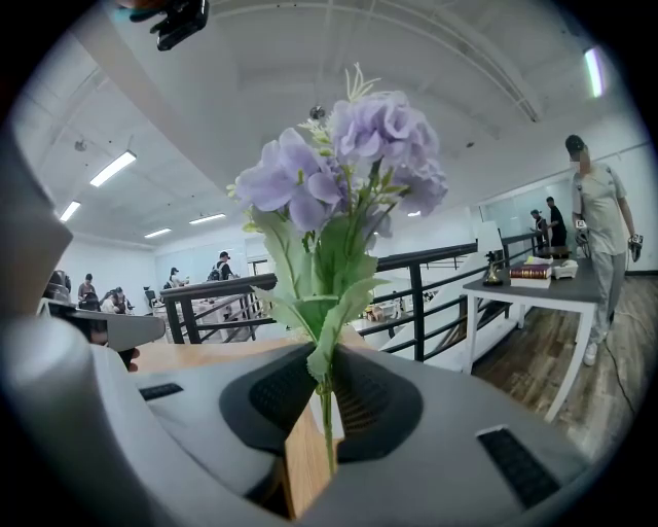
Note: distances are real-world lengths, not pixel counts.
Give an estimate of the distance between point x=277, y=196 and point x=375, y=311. 6.873 meters
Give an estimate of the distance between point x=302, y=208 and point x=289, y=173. 0.027 meters
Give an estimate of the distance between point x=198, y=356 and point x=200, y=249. 5.597 meters
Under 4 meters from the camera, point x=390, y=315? No
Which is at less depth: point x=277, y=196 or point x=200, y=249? Point x=277, y=196
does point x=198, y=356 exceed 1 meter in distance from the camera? No
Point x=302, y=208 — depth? 0.097 meters
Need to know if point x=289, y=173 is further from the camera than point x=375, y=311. No
